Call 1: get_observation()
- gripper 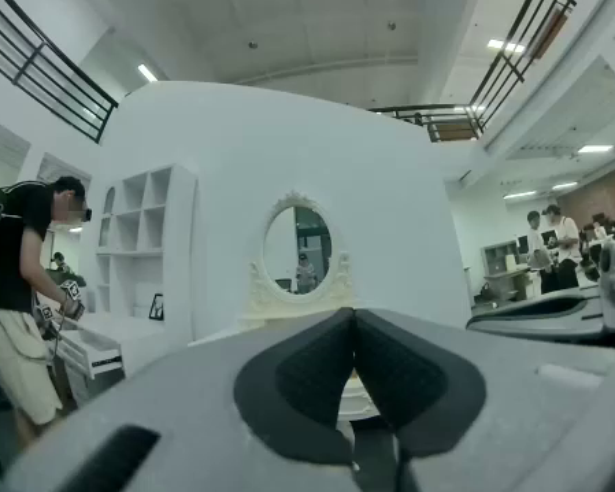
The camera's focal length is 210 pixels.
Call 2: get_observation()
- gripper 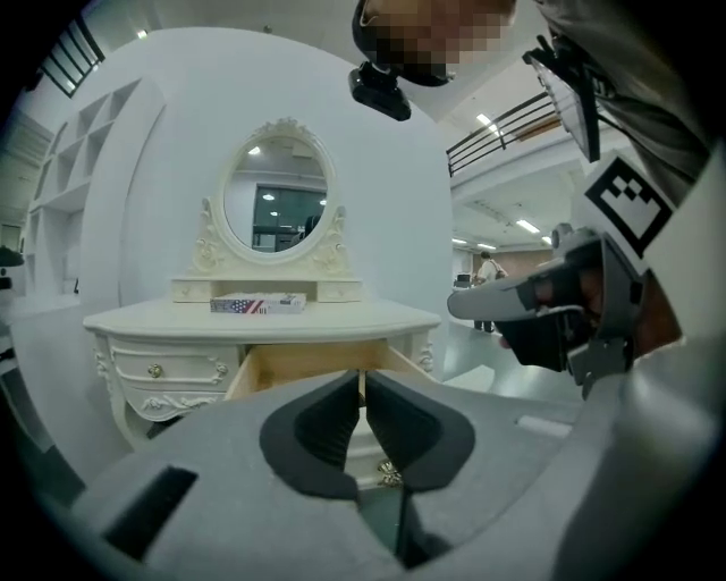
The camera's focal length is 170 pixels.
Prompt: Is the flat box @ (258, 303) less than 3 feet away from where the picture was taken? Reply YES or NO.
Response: YES

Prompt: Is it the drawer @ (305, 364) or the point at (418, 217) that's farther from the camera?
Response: the point at (418, 217)

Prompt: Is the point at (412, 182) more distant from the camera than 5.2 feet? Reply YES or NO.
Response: NO

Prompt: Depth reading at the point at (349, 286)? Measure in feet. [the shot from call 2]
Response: approximately 2.1 feet

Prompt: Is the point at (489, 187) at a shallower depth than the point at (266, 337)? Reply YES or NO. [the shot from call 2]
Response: NO

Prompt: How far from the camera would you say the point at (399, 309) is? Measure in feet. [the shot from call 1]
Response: approximately 3.8 feet

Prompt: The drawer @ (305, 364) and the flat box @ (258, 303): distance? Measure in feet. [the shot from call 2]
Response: approximately 0.7 feet

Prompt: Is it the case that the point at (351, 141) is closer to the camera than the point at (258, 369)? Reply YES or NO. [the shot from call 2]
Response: NO

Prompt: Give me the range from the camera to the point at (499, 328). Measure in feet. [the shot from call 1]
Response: approximately 0.3 feet

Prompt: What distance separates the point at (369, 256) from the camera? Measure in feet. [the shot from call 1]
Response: approximately 4.1 feet

